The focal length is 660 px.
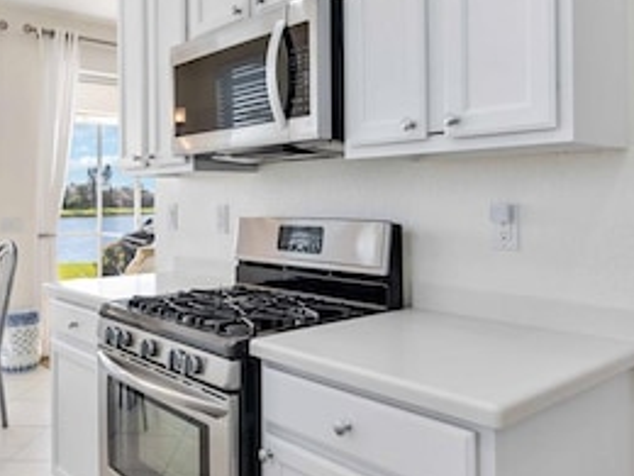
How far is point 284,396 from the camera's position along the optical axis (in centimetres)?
149

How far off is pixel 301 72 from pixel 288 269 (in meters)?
0.72

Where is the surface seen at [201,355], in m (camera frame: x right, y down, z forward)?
(-0.29, 0.28, 1.62)

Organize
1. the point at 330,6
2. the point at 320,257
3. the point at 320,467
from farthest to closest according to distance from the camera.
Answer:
the point at 320,257
the point at 330,6
the point at 320,467

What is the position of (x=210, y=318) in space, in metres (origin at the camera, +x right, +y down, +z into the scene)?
(-0.28, 0.20, 1.72)

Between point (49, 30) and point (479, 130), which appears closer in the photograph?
point (479, 130)

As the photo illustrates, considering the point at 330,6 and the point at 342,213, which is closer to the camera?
the point at 330,6

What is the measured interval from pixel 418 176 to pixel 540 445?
91 centimetres

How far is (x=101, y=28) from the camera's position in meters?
5.28

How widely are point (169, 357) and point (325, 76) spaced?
857 mm

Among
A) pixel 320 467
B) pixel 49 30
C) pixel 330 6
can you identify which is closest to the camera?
pixel 320 467

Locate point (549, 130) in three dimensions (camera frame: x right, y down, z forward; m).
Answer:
(0.48, -0.23, 1.40)

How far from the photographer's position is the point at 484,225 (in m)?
1.82

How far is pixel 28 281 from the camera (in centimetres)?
488

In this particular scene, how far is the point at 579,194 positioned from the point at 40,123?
14.2 ft

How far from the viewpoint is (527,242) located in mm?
1730

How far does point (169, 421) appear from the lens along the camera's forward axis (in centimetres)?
179

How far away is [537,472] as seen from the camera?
1.26m

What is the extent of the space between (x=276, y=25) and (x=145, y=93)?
990 mm

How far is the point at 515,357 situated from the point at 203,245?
5.65ft

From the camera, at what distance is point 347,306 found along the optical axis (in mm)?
1999

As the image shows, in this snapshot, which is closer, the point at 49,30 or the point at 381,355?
the point at 381,355

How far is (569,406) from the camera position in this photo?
53.3 inches
